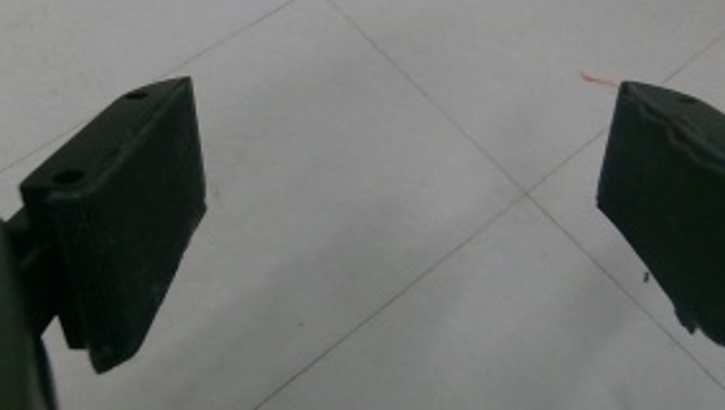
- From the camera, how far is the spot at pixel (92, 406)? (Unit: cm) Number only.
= 12.4
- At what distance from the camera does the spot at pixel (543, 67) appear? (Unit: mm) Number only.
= 153
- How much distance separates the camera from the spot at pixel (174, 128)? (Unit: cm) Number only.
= 9.4
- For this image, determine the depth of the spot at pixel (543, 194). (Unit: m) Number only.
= 0.138
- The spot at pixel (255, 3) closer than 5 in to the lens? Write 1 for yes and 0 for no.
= 0
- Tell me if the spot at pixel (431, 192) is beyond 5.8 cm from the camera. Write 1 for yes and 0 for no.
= 1
